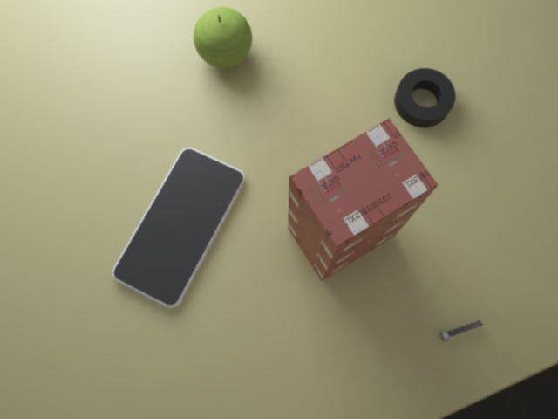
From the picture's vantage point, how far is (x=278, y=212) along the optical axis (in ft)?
1.865

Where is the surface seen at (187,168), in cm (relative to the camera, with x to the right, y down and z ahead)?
(-9.6, -4.4, 57.4)

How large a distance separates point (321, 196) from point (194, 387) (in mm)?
243

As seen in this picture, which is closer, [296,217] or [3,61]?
[296,217]

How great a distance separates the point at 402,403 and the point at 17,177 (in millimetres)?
457

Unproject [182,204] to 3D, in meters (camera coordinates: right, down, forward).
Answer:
(-0.100, -0.005, 0.563)

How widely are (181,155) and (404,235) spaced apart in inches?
9.75

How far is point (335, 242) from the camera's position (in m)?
0.392

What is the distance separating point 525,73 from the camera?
61.0cm

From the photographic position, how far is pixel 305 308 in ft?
1.775

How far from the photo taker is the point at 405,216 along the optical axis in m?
0.461

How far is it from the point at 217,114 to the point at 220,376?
0.904 feet

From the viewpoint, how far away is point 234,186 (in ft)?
1.864

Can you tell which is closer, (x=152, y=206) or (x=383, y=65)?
(x=152, y=206)

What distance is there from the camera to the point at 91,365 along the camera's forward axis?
0.528 m

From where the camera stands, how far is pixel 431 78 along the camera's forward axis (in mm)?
588

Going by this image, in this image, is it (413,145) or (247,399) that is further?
(413,145)
